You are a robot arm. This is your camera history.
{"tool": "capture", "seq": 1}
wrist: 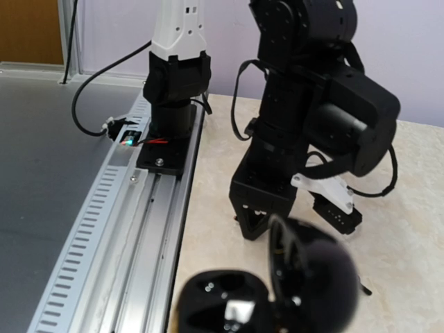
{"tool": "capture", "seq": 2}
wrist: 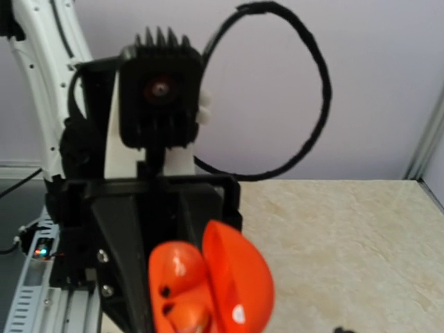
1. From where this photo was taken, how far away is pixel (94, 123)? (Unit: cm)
The camera is separated from pixel (94, 123) by 23.2 centimetres.
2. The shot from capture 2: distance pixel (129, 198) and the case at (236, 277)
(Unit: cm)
Going straight from pixel (129, 198) to the case at (236, 277) covers 7.8 centimetres.
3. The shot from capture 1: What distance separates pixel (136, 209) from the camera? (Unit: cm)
Measured from the camera, pixel (136, 209) is 44.1 centimetres away.
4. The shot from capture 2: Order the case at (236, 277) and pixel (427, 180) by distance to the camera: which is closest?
Looking at the case at (236, 277) and pixel (427, 180), what sits nearer the lens is the case at (236, 277).
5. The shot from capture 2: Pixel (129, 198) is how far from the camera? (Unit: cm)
Pixel (129, 198) has a depth from the camera of 16.5 centimetres.
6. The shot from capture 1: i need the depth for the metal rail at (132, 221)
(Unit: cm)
The distance between the lens and the metal rail at (132, 221) is 42.4 centimetres.
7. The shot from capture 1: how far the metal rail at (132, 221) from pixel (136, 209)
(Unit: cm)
The distance separating the metal rail at (132, 221) and pixel (136, 209) is roughly 2.1 centimetres.
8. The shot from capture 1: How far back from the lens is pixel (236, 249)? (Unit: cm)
Relative to the camera, pixel (236, 249) sits at a depth of 40.9 centimetres.
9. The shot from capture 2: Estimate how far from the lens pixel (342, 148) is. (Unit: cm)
The picture puts pixel (342, 148) at a depth of 80.5 centimetres.
